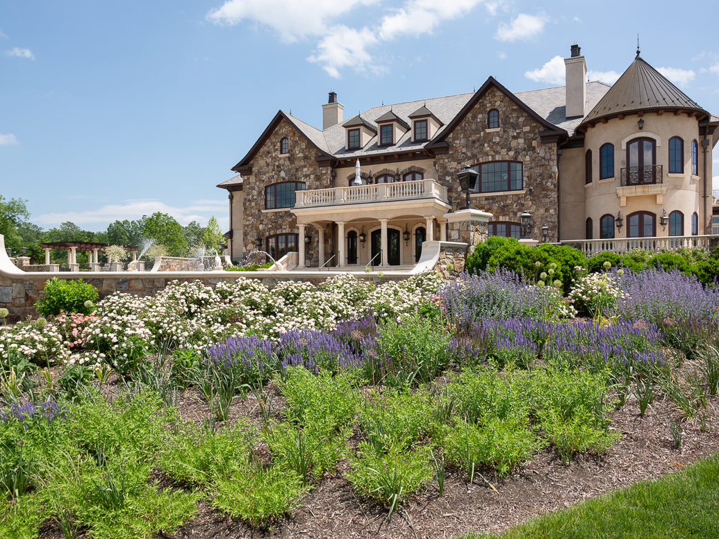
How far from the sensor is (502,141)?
22.6 meters

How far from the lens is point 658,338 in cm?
612

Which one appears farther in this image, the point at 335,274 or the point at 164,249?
the point at 164,249

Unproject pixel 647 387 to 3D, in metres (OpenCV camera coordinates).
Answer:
(2.73, 1.12, 4.62)

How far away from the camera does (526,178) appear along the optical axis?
22.1 m

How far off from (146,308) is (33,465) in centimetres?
442

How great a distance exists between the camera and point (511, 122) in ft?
73.6

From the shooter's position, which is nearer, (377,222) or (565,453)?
(565,453)

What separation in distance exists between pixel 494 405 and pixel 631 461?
43.4 inches

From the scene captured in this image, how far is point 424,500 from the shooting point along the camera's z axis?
3.40m

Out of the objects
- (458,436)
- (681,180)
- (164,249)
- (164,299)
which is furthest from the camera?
(164,249)

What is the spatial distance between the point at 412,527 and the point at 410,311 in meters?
5.15

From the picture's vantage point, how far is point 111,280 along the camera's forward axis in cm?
1086

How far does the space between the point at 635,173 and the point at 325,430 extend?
20550 millimetres

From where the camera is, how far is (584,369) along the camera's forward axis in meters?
5.08

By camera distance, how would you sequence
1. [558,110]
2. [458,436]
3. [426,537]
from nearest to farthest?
[426,537] → [458,436] → [558,110]

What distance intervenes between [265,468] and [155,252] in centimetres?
5367

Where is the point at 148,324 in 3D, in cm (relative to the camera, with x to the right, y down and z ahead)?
(-323, 84, 728)

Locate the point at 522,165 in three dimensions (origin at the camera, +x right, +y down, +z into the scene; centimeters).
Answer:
(742, -474, 2232)

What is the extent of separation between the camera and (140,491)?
3.24 m

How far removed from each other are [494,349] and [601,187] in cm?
1802

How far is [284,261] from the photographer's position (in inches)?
970

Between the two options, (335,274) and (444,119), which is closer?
(335,274)
